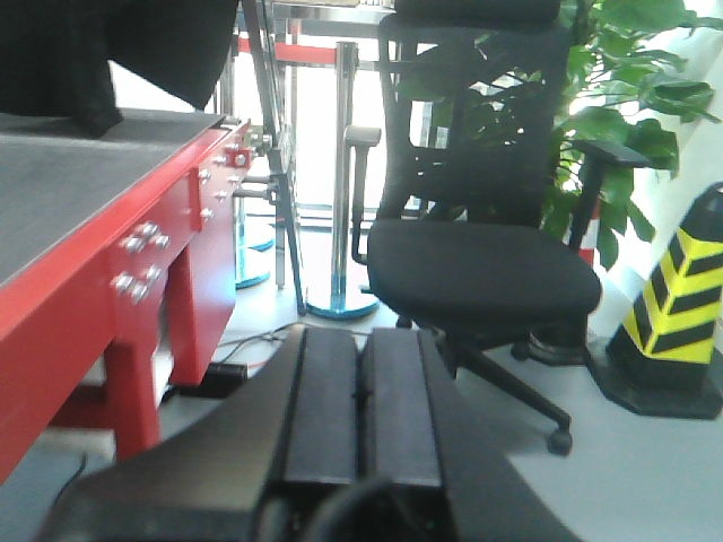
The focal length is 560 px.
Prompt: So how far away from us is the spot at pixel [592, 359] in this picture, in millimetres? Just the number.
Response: 1644

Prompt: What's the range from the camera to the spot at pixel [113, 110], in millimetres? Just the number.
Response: 793

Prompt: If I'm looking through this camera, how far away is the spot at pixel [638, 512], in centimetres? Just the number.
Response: 117

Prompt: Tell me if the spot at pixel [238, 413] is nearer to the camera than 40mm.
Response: no

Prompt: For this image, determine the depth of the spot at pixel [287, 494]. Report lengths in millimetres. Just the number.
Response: 71

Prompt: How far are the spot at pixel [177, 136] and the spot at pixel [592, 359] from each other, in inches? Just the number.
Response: 54

